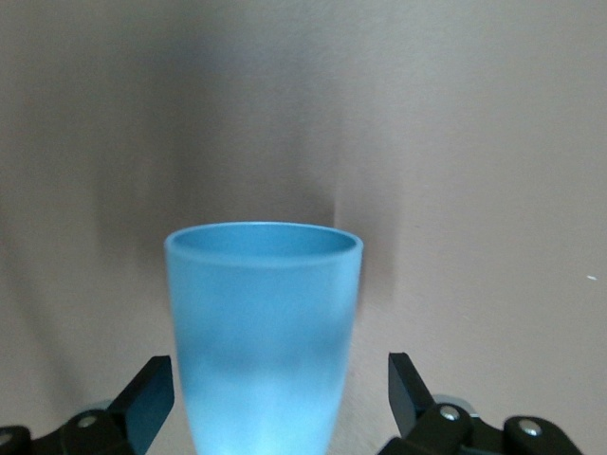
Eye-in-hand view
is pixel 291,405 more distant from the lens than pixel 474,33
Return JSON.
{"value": false}
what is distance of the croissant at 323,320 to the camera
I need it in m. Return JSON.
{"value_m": null}
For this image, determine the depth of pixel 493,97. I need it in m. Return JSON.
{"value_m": 0.195}
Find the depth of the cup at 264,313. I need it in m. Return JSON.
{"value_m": 0.118}
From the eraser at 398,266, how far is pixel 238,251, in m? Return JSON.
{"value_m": null}
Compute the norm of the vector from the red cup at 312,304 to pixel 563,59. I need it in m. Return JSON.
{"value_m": null}
